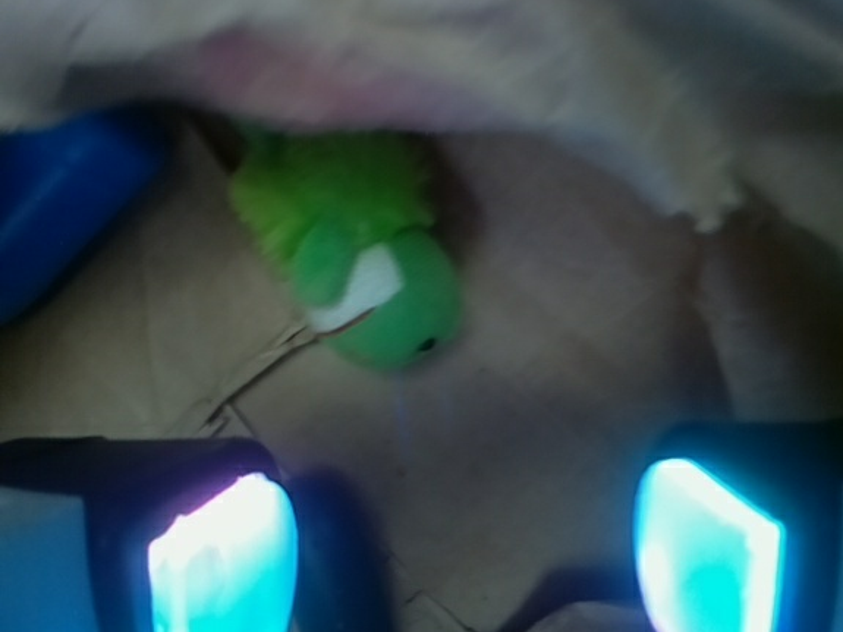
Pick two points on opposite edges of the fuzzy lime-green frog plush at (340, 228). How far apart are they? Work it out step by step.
Physical size ≈ 4.9 cm
Opposite edges: (314, 137), (382, 369)
Size in pixels = √((382 − 314)² + (369 − 137)²) = 242 px
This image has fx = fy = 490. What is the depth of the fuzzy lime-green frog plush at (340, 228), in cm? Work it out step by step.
Depth = focal length × physical size ÷ size in pixels = 490 × 4.9 ÷ 242 = 9.9 cm
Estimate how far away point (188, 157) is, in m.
0.13
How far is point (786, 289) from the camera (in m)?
0.12
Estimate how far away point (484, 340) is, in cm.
12.7
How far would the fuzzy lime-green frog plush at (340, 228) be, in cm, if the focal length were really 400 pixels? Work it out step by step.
Depth = focal length × physical size ÷ size in pixels = 400 × 4.9 ÷ 242 = 8.1 cm
